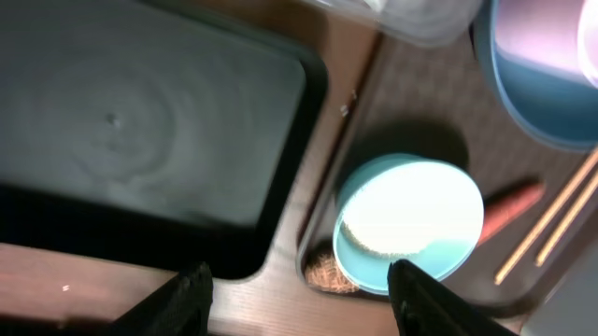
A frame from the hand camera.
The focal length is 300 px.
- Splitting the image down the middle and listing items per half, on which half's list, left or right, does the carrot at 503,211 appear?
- Right
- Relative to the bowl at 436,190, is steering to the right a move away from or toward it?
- Toward
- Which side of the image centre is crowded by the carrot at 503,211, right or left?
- Right
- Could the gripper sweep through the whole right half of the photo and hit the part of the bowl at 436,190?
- Yes
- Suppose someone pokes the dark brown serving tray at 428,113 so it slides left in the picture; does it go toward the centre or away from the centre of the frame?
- Toward the centre
